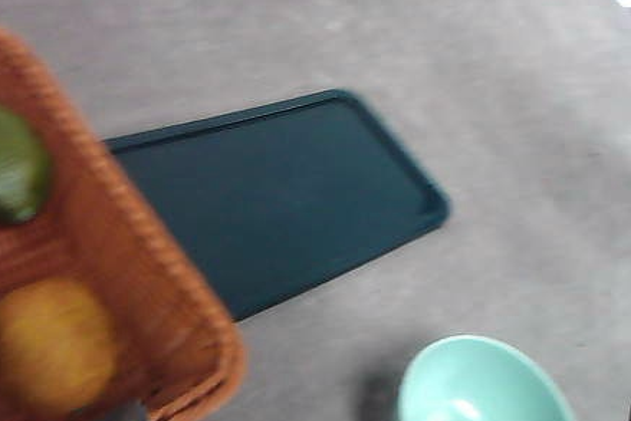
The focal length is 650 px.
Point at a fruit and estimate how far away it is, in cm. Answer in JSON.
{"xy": [56, 341], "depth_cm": 32.3}
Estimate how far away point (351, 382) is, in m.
0.438
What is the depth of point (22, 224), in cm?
39.7
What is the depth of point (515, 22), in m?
0.825
